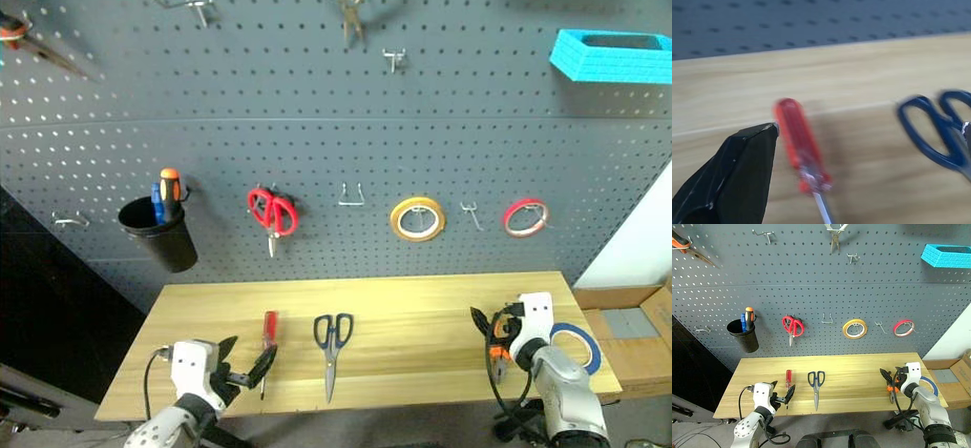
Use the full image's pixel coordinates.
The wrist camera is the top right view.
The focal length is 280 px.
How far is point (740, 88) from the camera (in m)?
0.264
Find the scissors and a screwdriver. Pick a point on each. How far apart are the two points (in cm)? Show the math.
Scissors: pixel (941, 129), depth ≈ 24.3 cm
Screwdriver: pixel (800, 146), depth ≈ 20.7 cm
Gap in the image plane ≈ 11.7 cm
Depth gap = 24.3 − 20.7 = 3.6 cm
Total distance = √(gap in the image plane² + depth gap²) = √(11.7² + 3.6²) = 12.2 cm
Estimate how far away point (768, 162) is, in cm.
9.5
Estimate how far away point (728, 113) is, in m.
0.244
